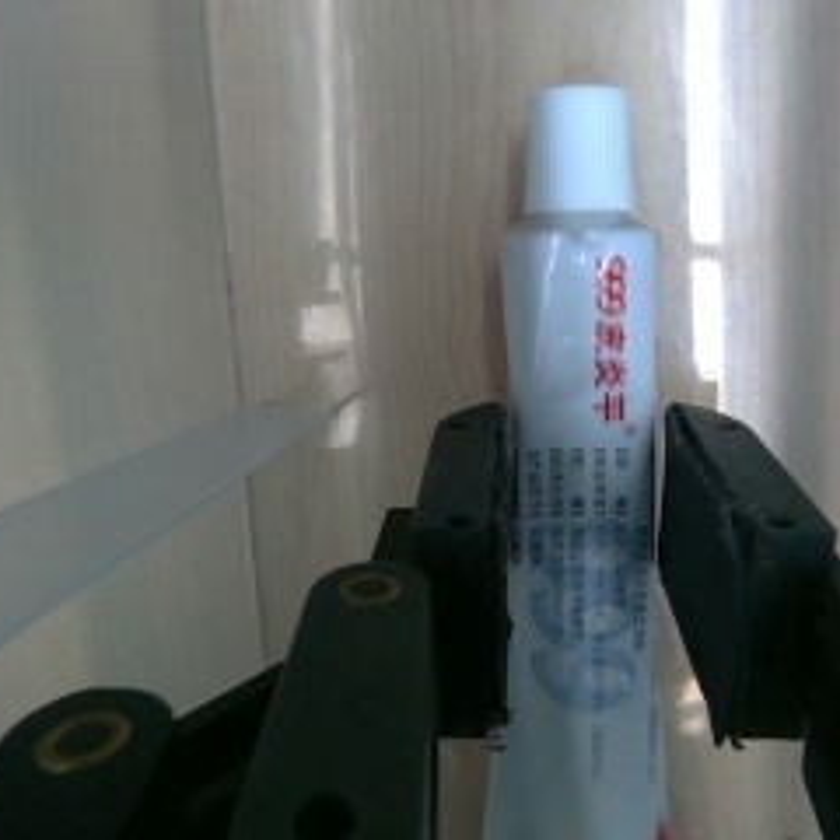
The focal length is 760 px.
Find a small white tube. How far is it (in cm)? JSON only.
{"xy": [575, 771], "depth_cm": 9.1}
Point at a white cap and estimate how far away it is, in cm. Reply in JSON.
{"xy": [579, 173], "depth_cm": 8.6}
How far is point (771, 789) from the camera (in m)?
0.14
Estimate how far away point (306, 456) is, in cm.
12.6
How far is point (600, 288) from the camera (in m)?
0.09
